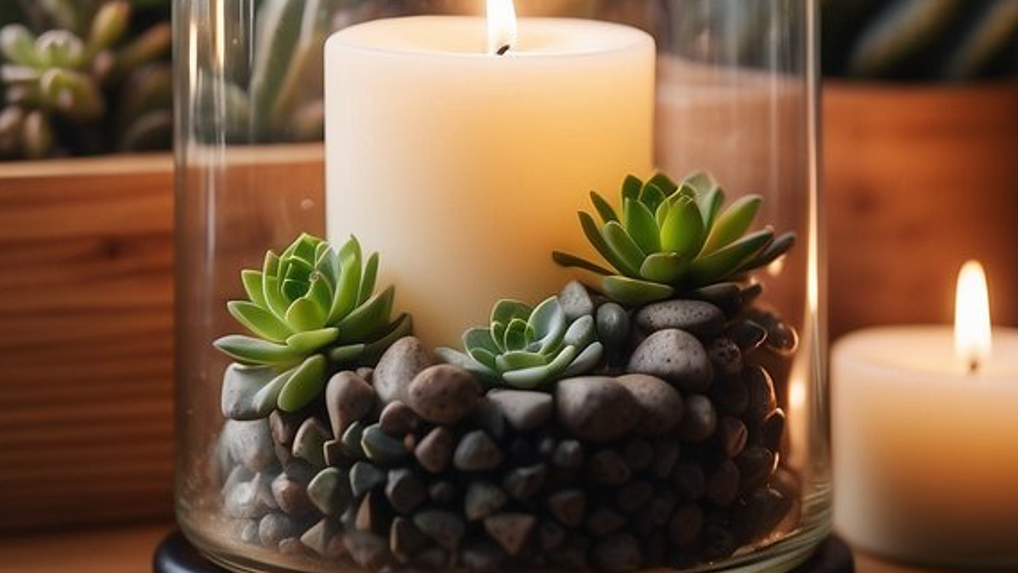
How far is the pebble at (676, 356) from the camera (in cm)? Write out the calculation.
Edge pixels: (634, 350), (714, 377)
Physical size ≈ 2.4 cm
Apparent size = sqrt((714 - 634)^2 + (377 - 350)^2) = 84 px
Focal length ≈ 2510 px
Distance = focal length * physical size / apparent size = 2510 * 2.4 / 84 = 71.7 cm
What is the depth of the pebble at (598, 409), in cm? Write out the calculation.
Edge pixels: (556, 409), (641, 409)
Physical size ≈ 2.4 cm
Apparent size = 641 - 556 = 85 px
Distance = focal length * physical size / apparent size = 2510 * 2.4 / 85 = 70.9 cm
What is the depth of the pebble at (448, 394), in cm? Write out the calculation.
Edge pixels: (407, 394), (482, 394)
Physical size ≈ 2.1 cm
Apparent size = 482 - 407 = 75 px
Distance = focal length * physical size / apparent size = 2510 * 2.1 / 75 = 70.3 cm
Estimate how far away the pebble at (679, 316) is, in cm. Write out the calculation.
Edge pixels: (633, 318), (725, 318)
Physical size ≈ 2.6 cm
Apparent size = 725 - 633 = 92 px
Distance = focal length * physical size / apparent size = 2510 * 2.6 / 92 = 70.9 cm
